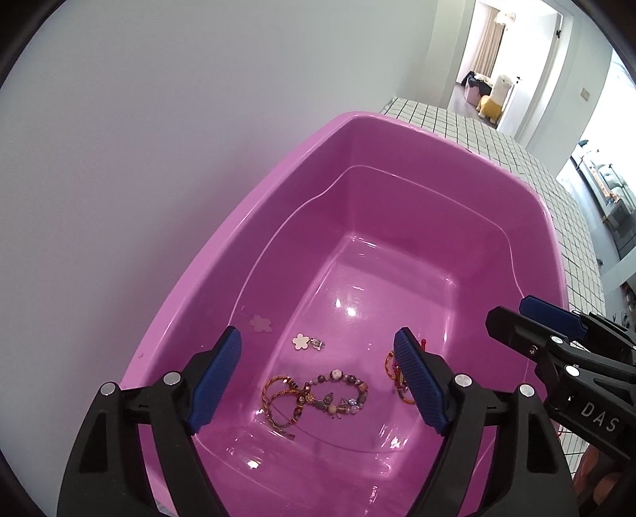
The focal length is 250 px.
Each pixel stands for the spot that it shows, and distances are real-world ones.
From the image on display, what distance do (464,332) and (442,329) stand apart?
39 mm

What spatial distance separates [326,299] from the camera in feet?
1.029

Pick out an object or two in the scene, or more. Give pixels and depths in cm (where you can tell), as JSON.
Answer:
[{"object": "beaded bracelet", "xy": [338, 391]}, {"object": "glossy pink plastic tub", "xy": [246, 254], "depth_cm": 15.7}, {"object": "pale flower charm", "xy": [301, 341], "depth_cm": 28.2}]

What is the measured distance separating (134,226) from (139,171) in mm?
38

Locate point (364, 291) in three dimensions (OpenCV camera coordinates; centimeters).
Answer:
(6.1, 3.4, 32.2)

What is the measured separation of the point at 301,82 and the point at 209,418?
30.7 centimetres

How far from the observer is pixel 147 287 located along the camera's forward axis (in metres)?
0.159

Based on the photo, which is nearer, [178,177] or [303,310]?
[178,177]

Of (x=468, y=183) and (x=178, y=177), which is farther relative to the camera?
(x=468, y=183)

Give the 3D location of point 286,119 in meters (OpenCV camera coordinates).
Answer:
(-0.036, -0.166, 0.239)

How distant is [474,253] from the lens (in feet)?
0.915

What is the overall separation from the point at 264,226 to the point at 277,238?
26 mm

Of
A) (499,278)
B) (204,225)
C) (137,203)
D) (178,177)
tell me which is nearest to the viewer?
(137,203)

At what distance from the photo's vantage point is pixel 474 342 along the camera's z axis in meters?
0.226

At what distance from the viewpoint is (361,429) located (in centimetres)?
23.1

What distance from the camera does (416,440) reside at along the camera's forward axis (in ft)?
0.702

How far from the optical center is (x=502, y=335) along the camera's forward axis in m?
0.102

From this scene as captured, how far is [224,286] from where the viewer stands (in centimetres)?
14.5
